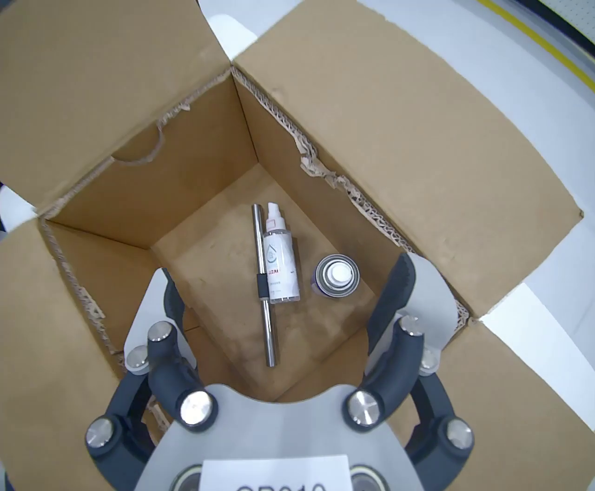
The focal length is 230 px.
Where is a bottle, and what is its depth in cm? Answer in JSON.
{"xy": [281, 271], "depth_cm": 28.7}
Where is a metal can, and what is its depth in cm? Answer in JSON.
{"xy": [335, 276], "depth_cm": 24.2}
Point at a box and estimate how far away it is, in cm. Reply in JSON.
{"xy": [143, 147], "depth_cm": 21.6}
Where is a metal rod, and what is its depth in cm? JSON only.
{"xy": [269, 329], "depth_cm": 29.9}
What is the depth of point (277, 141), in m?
0.236
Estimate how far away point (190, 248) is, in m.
0.341
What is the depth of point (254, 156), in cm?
34.3
